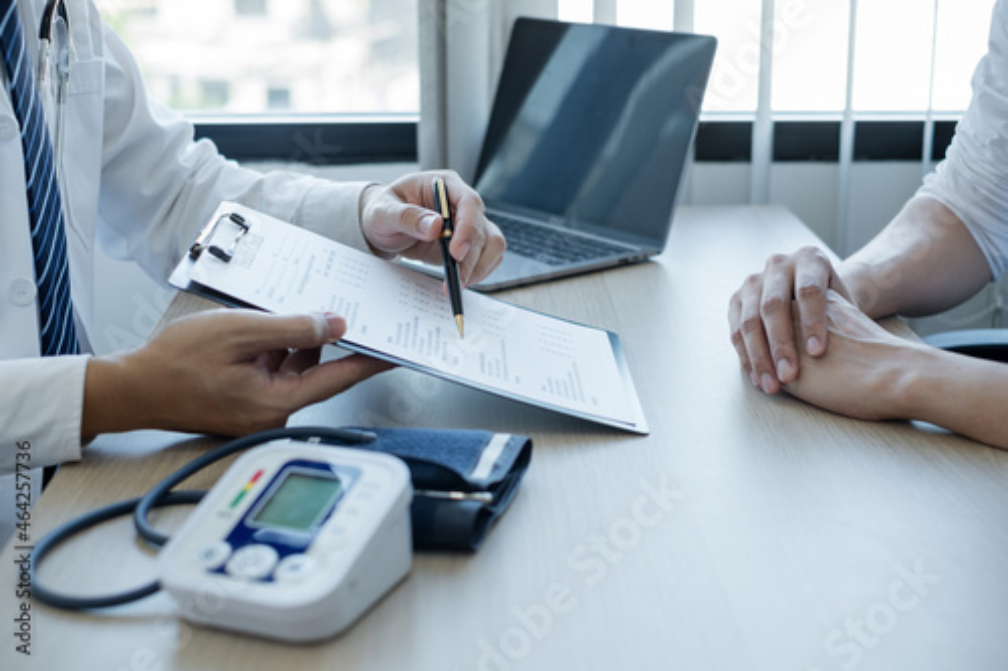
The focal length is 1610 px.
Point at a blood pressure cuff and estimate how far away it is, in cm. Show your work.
Location: (456, 480)
Opposite edges: (355, 446), (511, 498)
Size in pixels = √((511 − 355)² + (498 − 446)²) = 164 px
Physical size ≈ 8.6 cm
Depth = focal length × physical size ÷ size in pixels = 1610 × 8.6 ÷ 164 = 84.4 cm
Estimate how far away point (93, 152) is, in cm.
121.7
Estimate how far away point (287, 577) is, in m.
0.759
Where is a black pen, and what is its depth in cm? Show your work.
Location: (448, 254)
Opposite edges: (438, 178), (460, 337)
Size in pixels = √((460 − 438)² + (337 − 178)²) = 161 px
Physical size ≈ 10.8 cm
Depth = focal length × physical size ÷ size in pixels = 1610 × 10.8 ÷ 161 = 108.0 cm
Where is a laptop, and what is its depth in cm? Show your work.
Location: (587, 146)
Opposite edges: (521, 285), (640, 31)
Size in pixels = √((640 − 521)² + (285 − 31)²) = 280 px
Physical size ≈ 23.4 cm
Depth = focal length × physical size ÷ size in pixels = 1610 × 23.4 ÷ 280 = 134.6 cm
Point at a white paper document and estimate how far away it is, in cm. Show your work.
Location: (414, 317)
Opposite edges: (208, 244), (640, 406)
Size in pixels = √((640 − 208)² + (406 − 244)²) = 461 px
Physical size ≈ 28.3 cm
Depth = focal length × physical size ÷ size in pixels = 1610 × 28.3 ÷ 461 = 98.8 cm
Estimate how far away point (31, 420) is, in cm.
90.4
